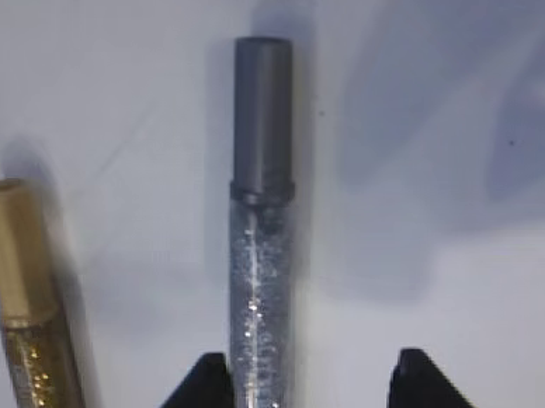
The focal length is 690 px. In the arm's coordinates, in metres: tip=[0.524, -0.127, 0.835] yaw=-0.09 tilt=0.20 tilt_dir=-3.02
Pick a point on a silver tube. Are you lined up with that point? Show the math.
Silver tube: pixel (257, 323)
Going straight down, the gripper lands at: (339, 255)
Error right in the picture ≈ -0.017 m
Error up in the picture ≈ -0.014 m
Picture right, in the arm's axes = (cos(yaw), sin(yaw)) = (cos(-0.09), sin(-0.09)) = (0.996, -0.090)
Picture up, in the arm's axes = (-sin(yaw), cos(yaw)) = (0.090, 0.996)
Move = error right × picture right + error up × picture up = -0.017 × (0.996, -0.090) + (-0.014) × (0.090, 0.996) = (-0.018, -0.012) m
Target = tip + move = (0.524, -0.127) + (-0.018, -0.012) = (0.506, -0.139) m
Distance to move = √((-0.018)² + (-0.012)²) = 0.022 m
Lined up (within 0.02 m)? 0.022 ≥ 0.02, so no
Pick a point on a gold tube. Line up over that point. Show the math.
Gold tube: pixel (34, 352)
Going straight down, the gripper lands at: (339, 255)
Error right in the picture ≈ -0.070 m
Error up in the picture ≈ -0.024 m
Picture right, in the arm's axes = (cos(yaw), sin(yaw)) = (cos(-0.09), sin(-0.09)) = (0.996, -0.090)
Picture up, in the arm's axes = (-sin(yaw), cos(yaw)) = (0.090, 0.996)
Move = error right × picture right + error up × picture up = -0.070 × (0.996, -0.090) + (-0.024) × (0.090, 0.996) = (-0.072, -0.018) m
Target = tip + move = (0.524, -0.127) + (-0.072, -0.018) = (0.452, -0.145) m
Distance to move = √((-0.072)² + (-0.018)²) = 0.074 m
Lined up to begin with (within 0.02 m)? 0.074 ≥ 0.02, so no
